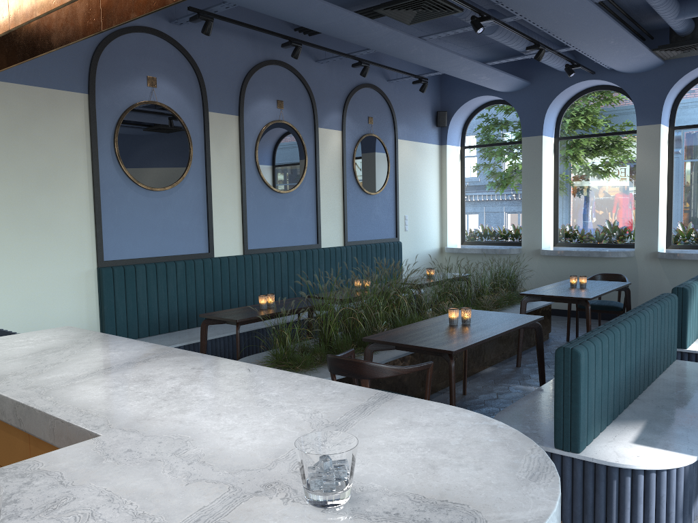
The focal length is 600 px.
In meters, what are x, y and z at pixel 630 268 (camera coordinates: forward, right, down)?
(8.33, 3.88, 0.10)

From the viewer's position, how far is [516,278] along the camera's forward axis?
7301 millimetres

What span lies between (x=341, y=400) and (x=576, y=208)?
27.8 feet

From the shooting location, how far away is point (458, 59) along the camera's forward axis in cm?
736

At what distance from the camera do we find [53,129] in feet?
16.7

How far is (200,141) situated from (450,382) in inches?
154

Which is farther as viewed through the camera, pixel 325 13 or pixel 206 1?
pixel 206 1

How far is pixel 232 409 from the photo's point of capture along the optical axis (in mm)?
1545

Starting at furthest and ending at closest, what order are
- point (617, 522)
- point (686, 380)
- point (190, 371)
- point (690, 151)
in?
point (690, 151), point (686, 380), point (617, 522), point (190, 371)

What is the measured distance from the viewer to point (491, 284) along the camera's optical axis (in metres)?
6.81

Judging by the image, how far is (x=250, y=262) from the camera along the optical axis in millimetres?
6743

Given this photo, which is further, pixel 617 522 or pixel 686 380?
pixel 686 380

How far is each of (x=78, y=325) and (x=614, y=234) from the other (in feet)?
23.9

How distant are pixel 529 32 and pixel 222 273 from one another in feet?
15.1

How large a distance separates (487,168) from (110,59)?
643 centimetres

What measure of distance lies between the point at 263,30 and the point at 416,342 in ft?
12.8

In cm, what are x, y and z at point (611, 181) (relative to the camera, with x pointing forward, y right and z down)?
(887, 386, -118)

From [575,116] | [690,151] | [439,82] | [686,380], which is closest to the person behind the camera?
[686,380]

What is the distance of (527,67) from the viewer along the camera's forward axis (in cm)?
902

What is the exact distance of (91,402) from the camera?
163 cm

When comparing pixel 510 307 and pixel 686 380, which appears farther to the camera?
pixel 510 307

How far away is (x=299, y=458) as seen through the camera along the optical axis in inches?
40.0

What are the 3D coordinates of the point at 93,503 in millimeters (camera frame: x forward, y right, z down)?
(1053, -445, 422)
